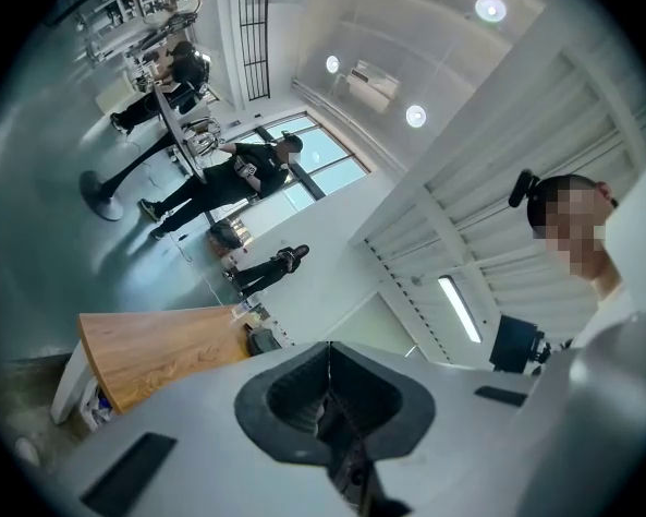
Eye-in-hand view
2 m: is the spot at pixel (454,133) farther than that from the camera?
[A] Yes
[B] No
[B] No
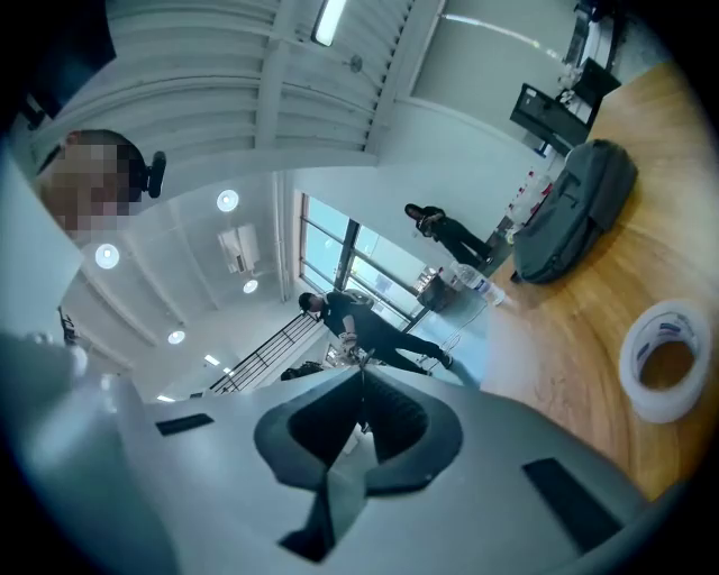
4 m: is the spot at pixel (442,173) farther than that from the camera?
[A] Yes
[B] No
[B] No
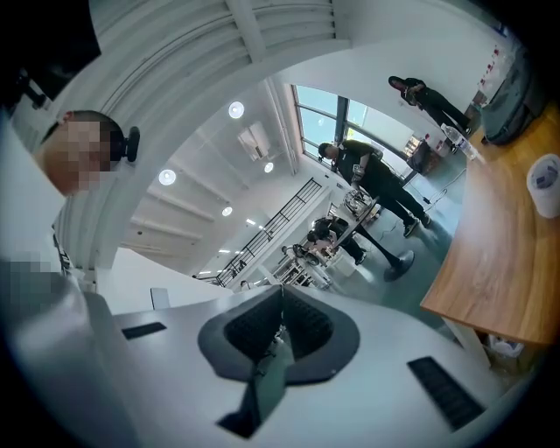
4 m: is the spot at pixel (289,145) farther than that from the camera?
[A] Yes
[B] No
[A] Yes
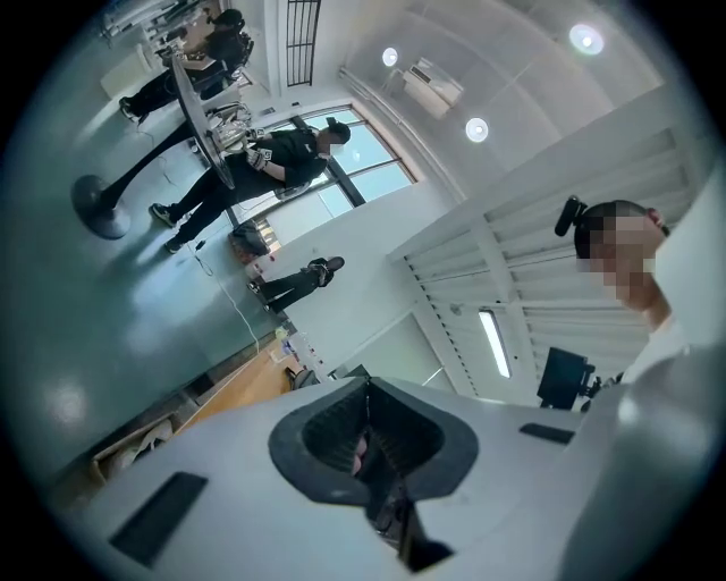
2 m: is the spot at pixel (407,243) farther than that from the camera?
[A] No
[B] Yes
[B] Yes
